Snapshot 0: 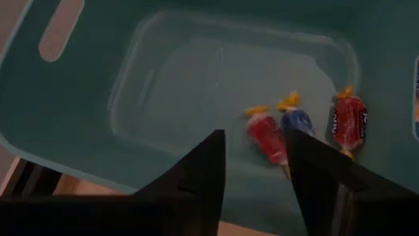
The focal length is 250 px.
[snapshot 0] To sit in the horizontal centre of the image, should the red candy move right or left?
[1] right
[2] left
2
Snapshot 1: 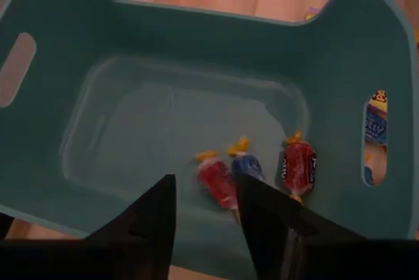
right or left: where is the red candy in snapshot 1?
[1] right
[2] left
1
